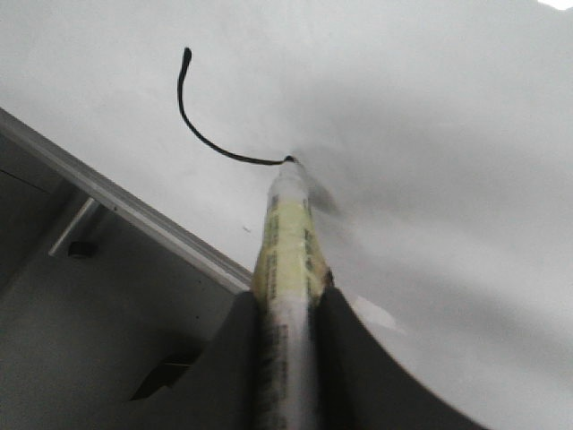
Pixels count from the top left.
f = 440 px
What's the range from the camera to the surface at (558,90)? (Unit: cm)
Answer: 11.9 cm
which one closer to camera, the hook at (222,151) or the surface at (457,64)?
Answer: the surface at (457,64)
Who is nearer to the camera, the surface at (429,296) or the marker at (286,233)?
Answer: the marker at (286,233)
what is distance between the surface at (148,196) and the hook at (222,151)
(Unit: cm)
Answer: 7.5 cm
Compute the depth of the surface at (77,58) in camera coordinates. (Unit: cm)
Answer: 22.7 cm
Check whether the distance from the camera to the surface at (148,196) is below 13 cm.
Answer: no
If I'm looking through this camera, how far away is the surface at (8,391)? (Unit: cm)
Answer: 114.3 cm
what depth is the surface at (186,283) at
(Unit: cm)
Answer: 113.6 cm
